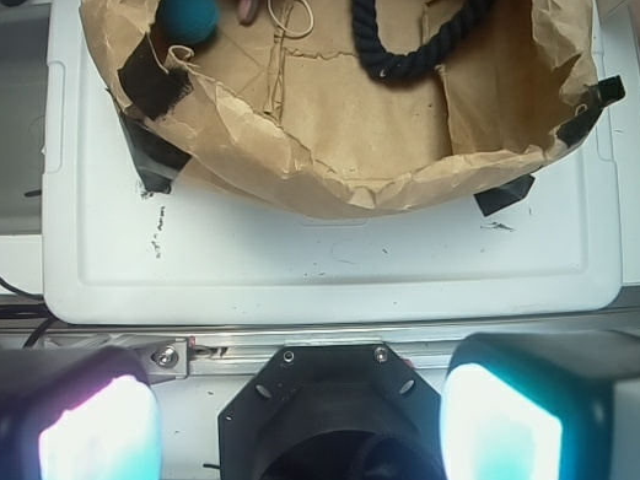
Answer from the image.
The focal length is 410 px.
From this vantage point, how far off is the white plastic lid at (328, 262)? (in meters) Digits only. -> 0.279
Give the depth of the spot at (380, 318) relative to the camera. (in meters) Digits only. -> 0.280
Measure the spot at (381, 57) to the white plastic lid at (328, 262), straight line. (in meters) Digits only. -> 0.145
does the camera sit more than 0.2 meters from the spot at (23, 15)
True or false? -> True
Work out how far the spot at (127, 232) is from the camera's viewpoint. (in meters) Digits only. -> 0.270
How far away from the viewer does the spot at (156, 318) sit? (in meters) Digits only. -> 0.269
